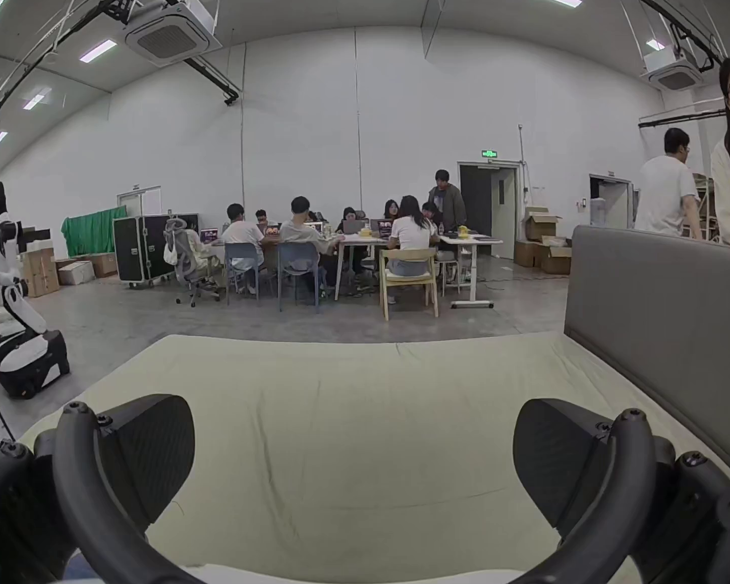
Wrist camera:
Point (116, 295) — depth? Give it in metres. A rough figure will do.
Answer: 3.75
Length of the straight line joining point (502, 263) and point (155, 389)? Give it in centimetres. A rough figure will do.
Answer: 634
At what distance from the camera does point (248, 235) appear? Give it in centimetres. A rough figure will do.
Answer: 321
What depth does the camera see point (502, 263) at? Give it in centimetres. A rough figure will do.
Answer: 582
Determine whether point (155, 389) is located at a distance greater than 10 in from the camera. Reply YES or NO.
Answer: YES
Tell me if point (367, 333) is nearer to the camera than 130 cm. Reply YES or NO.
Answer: NO
